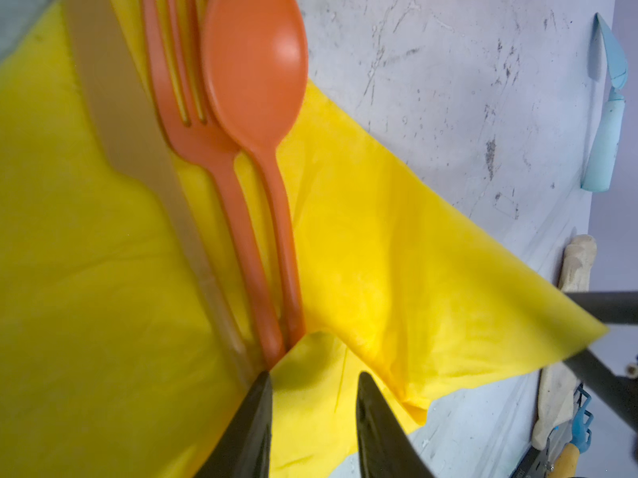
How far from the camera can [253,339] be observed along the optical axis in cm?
9.7

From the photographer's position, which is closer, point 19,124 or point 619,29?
point 19,124

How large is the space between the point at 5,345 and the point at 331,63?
0.13 metres

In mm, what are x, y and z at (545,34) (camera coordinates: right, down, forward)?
(202, -171, 238)

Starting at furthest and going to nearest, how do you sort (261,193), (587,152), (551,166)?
(587,152)
(551,166)
(261,193)

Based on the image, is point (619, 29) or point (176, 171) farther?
point (619, 29)

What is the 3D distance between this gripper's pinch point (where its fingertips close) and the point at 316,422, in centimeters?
2.7

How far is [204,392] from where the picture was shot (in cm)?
9.0

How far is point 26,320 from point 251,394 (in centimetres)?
5.9

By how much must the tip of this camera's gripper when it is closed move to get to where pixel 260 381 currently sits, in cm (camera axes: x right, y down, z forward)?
(-1.7, -0.7, -0.7)

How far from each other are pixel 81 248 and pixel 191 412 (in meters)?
0.06

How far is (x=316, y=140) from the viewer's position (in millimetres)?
104

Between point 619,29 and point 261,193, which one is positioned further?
point 619,29

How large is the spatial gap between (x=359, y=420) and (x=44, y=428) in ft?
0.28

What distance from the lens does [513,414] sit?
0.29 meters

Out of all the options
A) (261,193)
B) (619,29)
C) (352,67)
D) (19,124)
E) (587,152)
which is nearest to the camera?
(19,124)

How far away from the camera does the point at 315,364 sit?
0.11 m

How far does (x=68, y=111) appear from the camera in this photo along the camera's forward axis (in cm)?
6.4

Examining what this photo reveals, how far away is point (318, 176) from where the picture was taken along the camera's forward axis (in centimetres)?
10.6

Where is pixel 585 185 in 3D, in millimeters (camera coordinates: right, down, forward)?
(352, -66, 357)

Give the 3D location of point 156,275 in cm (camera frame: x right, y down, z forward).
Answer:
(-4.8, 1.0, 7.9)

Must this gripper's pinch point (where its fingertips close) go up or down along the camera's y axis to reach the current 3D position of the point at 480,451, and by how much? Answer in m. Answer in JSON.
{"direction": "down", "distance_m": 0.132}

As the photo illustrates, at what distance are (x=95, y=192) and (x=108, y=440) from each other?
6.5cm

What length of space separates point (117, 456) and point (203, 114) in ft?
0.31

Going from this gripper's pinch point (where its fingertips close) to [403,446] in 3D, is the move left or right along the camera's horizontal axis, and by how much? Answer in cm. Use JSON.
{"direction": "right", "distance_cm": 2.1}

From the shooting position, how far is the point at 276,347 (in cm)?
9.8

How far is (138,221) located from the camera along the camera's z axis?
0.07 m
